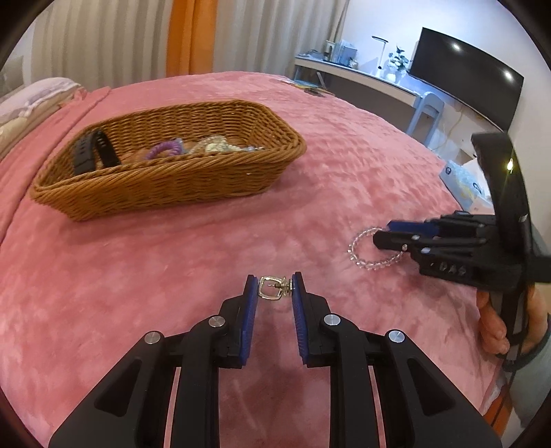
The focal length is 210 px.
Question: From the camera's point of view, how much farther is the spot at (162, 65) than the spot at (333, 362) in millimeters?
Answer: 1123 millimetres

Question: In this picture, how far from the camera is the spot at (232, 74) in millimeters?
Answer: 939 millimetres

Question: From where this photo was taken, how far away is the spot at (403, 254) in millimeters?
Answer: 190 millimetres

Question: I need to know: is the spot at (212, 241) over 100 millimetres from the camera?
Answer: Yes

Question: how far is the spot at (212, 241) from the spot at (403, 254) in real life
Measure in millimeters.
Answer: 185 millimetres

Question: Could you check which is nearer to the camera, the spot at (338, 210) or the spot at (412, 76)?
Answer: The spot at (338, 210)

